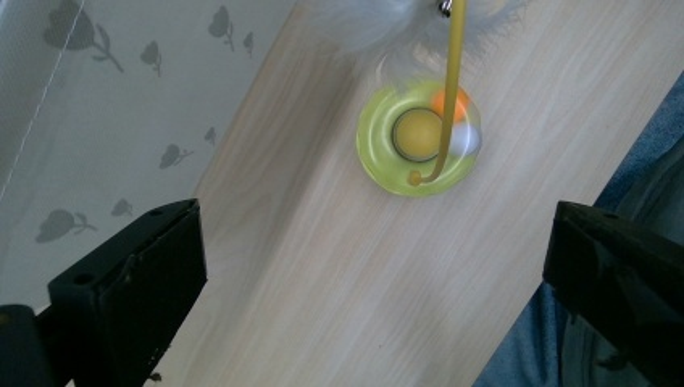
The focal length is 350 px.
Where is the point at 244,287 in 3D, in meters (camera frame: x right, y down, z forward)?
(-0.089, 0.085, 0.317)

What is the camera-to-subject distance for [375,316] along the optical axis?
1.015ft

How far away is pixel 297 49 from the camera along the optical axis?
29.8cm

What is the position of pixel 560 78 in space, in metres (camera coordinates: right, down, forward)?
(0.177, -0.094, 0.281)

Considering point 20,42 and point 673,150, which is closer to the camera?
point 20,42

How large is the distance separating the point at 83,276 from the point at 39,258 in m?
0.161

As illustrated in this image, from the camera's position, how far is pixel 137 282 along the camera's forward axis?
66 mm

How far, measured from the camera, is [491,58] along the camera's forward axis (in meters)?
0.285

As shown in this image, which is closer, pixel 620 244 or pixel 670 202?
pixel 620 244

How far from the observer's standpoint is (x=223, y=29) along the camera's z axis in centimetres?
21.8

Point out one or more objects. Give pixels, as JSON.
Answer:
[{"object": "wire", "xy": [450, 83]}, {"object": "dish", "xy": [418, 141]}]

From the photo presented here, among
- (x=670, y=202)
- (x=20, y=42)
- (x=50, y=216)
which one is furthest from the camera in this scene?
(x=670, y=202)

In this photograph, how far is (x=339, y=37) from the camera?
0.294 meters

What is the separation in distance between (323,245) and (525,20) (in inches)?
9.83

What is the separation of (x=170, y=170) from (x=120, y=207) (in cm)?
4.3

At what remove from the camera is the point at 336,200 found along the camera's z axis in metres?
0.304

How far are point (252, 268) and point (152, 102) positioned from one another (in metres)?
0.172

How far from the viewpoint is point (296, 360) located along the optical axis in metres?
0.318
